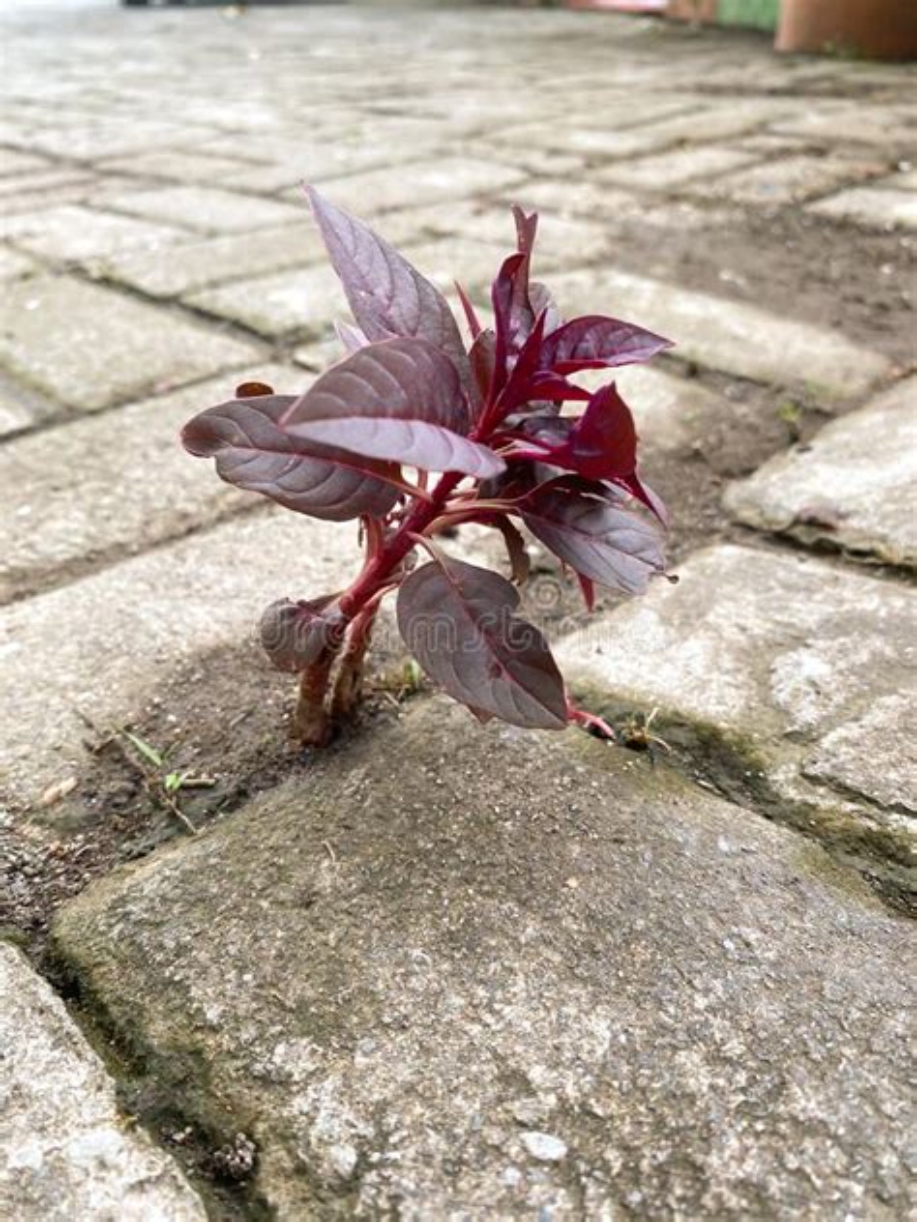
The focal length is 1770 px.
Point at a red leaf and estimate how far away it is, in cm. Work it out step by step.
Location: (480, 644)
Edges: (413, 573), (562, 727)
Size in pixels = √((562 - 413)² + (727 - 573)²) = 214 px
Actual size ≈ 4.5 cm
Depth = focal length × actual size / size in pixels = 1770 × 4.5 / 214 = 37.2 cm
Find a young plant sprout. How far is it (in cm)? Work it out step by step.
Location: (445, 476)
Edges: (453, 697), (515, 209)
Size in pixels = √((515 - 453)² + (697 - 209)²) = 492 px
Actual size ≈ 10.5 cm
Depth = focal length × actual size / size in pixels = 1770 × 10.5 / 492 = 37.8 cm
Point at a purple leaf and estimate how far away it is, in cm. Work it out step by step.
Location: (395, 410)
Edges: (306, 391), (502, 459)
Size in pixels = √((502 - 306)² + (459 - 391)²) = 207 px
Actual size ≈ 3.9 cm
Depth = focal length × actual size / size in pixels = 1770 × 3.9 / 207 = 33.3 cm
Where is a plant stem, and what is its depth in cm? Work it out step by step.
Location: (360, 621)
Edges: (300, 741), (447, 472)
Size in pixels = √((447 - 300)² + (741 - 472)²) = 307 px
Actual size ≈ 7.3 cm
Depth = focal length × actual size / size in pixels = 1770 × 7.3 / 307 = 42.1 cm
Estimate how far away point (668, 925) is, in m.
0.39
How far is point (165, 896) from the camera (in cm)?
39.8
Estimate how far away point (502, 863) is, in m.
0.40
